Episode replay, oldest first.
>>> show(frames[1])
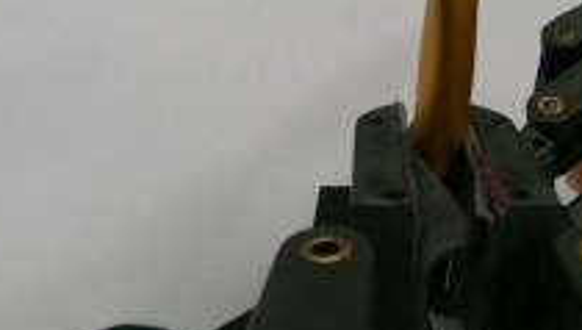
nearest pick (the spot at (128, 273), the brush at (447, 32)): brush at (447, 32)
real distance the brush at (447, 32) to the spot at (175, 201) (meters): 0.156
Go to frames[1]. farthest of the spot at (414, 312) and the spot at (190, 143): spot at (190, 143)
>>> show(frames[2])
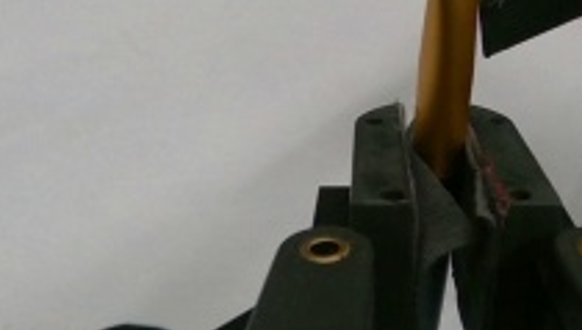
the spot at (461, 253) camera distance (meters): 0.089
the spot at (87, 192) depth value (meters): 0.232
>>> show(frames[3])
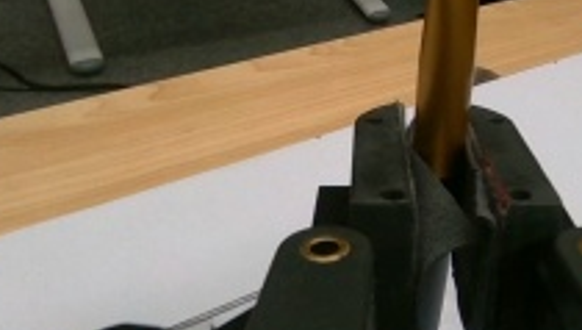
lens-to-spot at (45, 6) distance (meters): 1.523
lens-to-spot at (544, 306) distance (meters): 0.075
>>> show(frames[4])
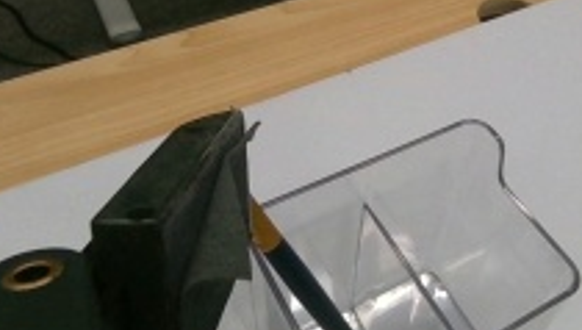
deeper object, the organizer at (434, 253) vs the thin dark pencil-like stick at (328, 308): organizer
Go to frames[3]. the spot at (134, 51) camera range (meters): 1.419
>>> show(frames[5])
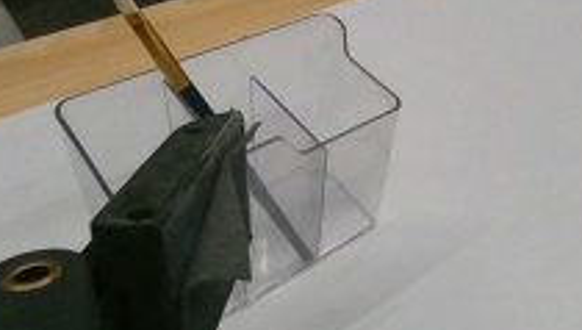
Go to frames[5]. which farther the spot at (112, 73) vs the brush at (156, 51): spot at (112, 73)
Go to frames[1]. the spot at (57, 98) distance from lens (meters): 0.242
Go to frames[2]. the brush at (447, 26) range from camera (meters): 0.086
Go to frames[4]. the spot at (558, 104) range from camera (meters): 0.333
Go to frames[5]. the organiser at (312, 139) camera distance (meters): 0.254
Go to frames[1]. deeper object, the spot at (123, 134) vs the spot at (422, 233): spot at (123, 134)
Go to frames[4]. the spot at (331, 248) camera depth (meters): 0.203
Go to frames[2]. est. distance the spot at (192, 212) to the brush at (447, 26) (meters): 0.168
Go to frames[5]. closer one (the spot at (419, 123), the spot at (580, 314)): spot at (580, 314)
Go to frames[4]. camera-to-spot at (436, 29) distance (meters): 0.407
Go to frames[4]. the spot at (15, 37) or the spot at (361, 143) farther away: spot at (15, 37)
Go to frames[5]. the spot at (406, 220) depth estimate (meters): 0.327
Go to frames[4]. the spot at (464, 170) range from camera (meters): 0.204
